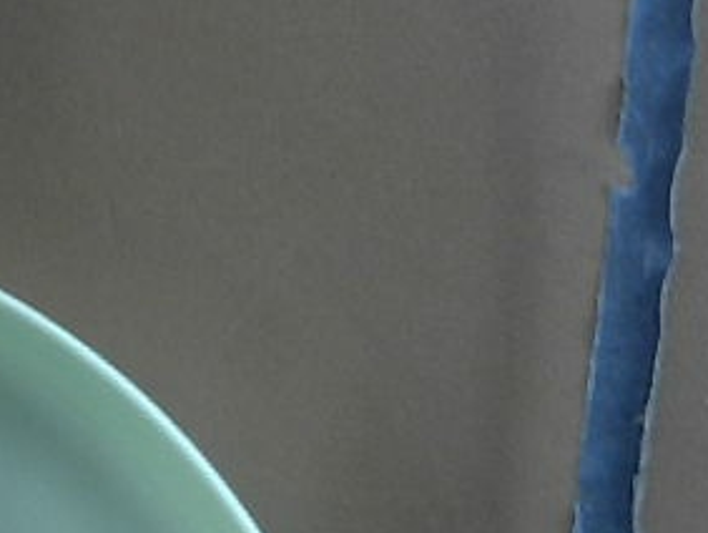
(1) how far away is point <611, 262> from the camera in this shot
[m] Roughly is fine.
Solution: 0.17 m
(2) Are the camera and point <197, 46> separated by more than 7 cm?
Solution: yep
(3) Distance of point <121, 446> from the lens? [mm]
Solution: 153 mm
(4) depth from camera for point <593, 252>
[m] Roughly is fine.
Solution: 0.17 m
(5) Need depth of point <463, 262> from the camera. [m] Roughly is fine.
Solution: 0.17 m
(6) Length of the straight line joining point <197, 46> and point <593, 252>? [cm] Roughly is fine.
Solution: 6 cm
